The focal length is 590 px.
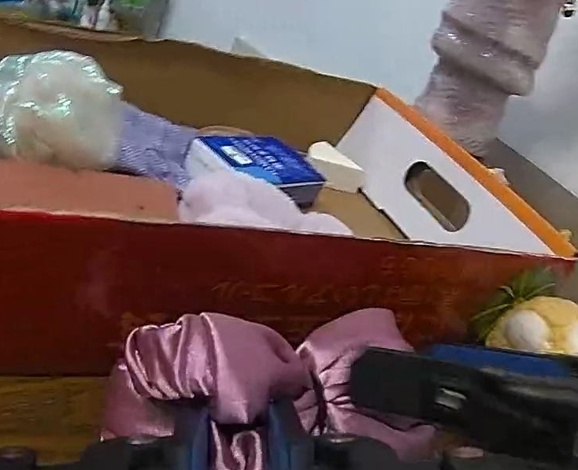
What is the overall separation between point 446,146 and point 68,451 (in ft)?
1.003

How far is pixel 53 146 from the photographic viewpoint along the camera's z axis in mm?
238

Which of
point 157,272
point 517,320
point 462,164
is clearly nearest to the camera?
point 157,272

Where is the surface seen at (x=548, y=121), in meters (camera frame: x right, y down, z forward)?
(0.383, -0.169, 0.797)

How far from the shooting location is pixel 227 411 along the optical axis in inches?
5.45

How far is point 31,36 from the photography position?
31.8cm

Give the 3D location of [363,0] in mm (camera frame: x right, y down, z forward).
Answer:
(159, -484, 1144)

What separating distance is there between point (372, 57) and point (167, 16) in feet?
3.474

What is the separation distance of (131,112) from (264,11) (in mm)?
1231

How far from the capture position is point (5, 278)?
0.156 metres

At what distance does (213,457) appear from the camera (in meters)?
0.135

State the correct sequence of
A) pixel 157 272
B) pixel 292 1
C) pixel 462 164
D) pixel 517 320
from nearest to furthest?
1. pixel 157 272
2. pixel 517 320
3. pixel 462 164
4. pixel 292 1

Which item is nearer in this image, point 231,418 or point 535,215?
point 231,418

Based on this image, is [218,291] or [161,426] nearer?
[161,426]

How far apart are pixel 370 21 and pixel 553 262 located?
3.166 ft

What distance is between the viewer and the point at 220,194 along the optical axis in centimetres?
23.1

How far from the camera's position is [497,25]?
0.591m

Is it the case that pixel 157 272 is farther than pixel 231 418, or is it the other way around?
pixel 157 272

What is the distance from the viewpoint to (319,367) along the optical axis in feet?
0.581

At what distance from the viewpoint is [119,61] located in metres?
0.351

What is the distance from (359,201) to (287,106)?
86mm

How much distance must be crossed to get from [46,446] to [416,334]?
6.49 inches

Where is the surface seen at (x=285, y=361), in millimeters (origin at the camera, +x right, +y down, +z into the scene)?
(-1, 35, 162)
